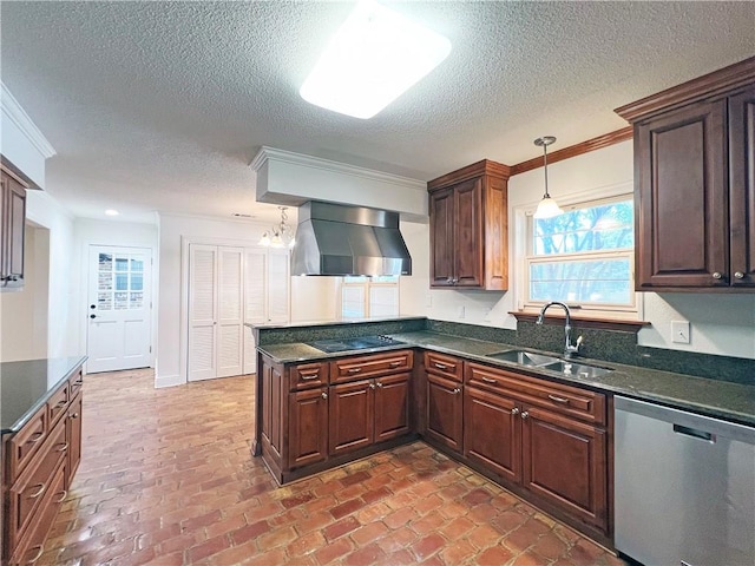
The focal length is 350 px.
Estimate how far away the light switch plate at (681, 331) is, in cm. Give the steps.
Edge pixels: (680, 320), (680, 344)
True size ≈ 14.4 cm
Apparent size = 344 − 320 = 24 px
Depth = focal length × true size / apparent size = 350 × 14.4 / 24 = 210.0 cm
